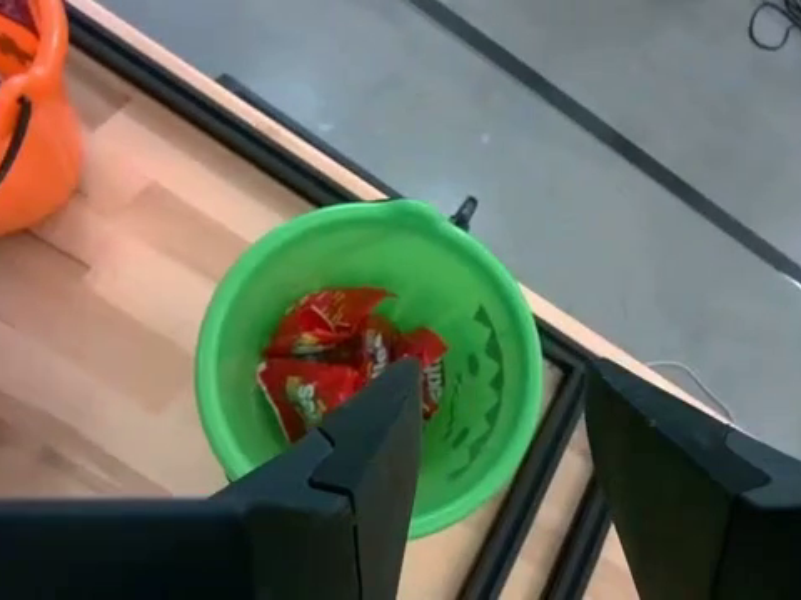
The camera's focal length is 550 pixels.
<question>After a horizontal flip of the picture, which one should I tell a viewer is the leftmost, the orange pail located at x=7, y=164 or the red packet located at x=307, y=389?
(A) the red packet (B) the orange pail</question>
<answer>A</answer>
<question>If I tell a helper to swap the orange pail located at x=7, y=164 with the red packet located at x=307, y=389, in which direction would they carry the orange pail located at x=7, y=164 across the image, left or right?
(A) left (B) right</question>
<answer>B</answer>
